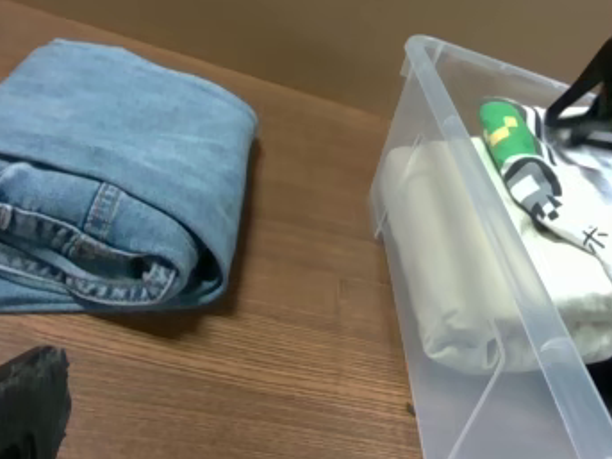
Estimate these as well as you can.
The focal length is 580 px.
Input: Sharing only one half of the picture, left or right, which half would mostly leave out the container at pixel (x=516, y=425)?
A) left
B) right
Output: A
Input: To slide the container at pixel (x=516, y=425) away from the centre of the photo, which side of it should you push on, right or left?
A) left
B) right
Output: A
